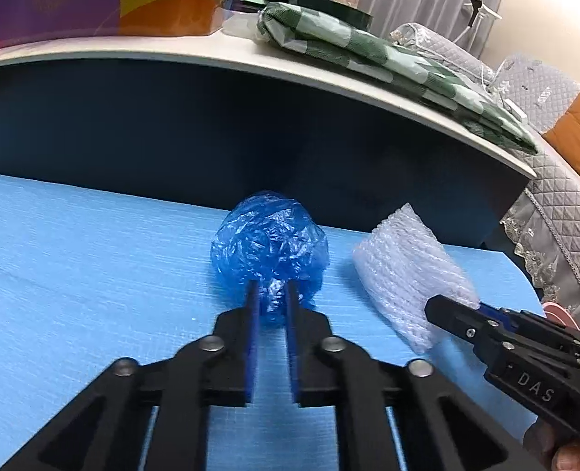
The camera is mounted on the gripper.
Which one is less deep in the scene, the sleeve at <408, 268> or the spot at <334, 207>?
The sleeve at <408, 268>.
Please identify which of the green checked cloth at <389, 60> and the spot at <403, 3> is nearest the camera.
The green checked cloth at <389, 60>.
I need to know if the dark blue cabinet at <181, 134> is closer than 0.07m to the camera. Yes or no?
No.
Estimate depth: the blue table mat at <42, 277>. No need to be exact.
~0.11m.
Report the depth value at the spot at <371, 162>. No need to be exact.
~0.17m.
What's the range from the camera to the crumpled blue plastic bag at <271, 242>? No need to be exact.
~0.12m.
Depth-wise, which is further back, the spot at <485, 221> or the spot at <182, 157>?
The spot at <485, 221>.
